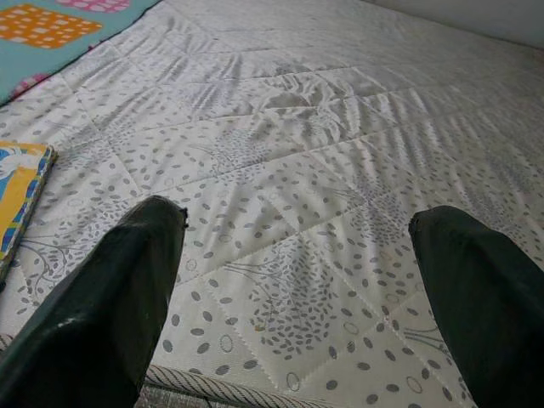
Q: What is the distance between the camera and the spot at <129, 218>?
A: The distance from the camera to the spot at <129, 218> is 8 cm.
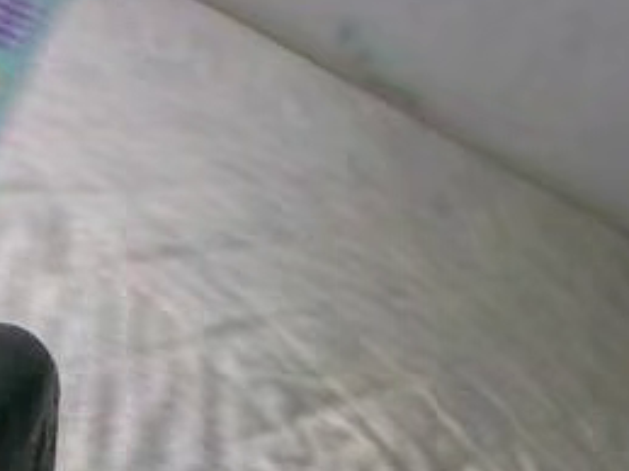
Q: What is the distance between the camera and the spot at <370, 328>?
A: The distance from the camera to the spot at <370, 328> is 93 cm.
